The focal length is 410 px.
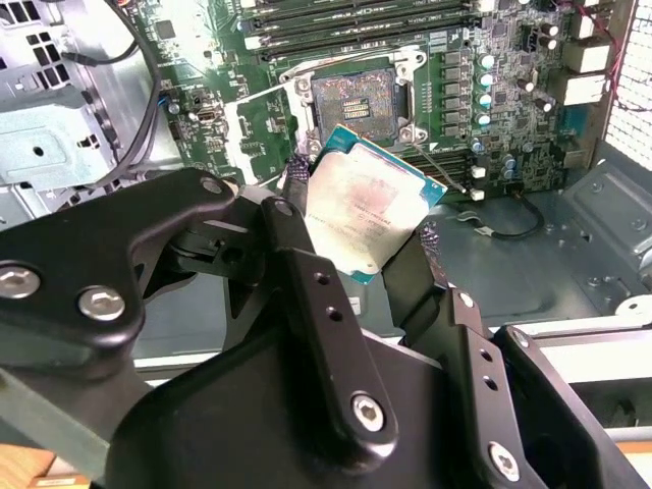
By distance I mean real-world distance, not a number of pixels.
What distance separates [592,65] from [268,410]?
293 mm

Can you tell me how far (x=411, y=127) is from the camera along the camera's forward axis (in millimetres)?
301

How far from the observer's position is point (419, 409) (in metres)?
0.077

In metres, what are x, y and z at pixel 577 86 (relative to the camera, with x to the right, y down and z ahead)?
(0.163, -0.101, 0.258)

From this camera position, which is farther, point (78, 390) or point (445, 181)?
point (445, 181)

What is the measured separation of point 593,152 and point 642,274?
0.357 ft

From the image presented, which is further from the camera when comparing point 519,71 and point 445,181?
point 445,181

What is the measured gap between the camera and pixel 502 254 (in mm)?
284

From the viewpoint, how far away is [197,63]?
283 mm

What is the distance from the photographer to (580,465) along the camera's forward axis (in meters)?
0.081

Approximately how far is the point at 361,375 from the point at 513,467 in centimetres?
3.0

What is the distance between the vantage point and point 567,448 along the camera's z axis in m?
0.085

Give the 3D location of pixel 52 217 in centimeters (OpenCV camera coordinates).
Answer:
(-4.8, -0.4, 7.1)

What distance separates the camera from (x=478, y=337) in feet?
0.324

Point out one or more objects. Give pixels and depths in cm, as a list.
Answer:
- chip (367, 209): 14.2 cm

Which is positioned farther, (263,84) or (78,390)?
(263,84)

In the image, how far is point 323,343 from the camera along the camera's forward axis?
0.070 metres

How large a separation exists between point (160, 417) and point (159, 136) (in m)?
0.315
